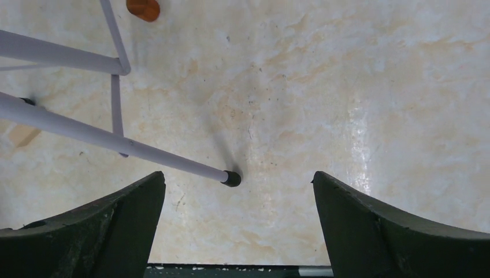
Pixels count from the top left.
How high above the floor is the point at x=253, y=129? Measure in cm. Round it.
0
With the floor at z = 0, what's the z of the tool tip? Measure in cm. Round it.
17
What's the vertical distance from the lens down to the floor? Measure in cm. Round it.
31
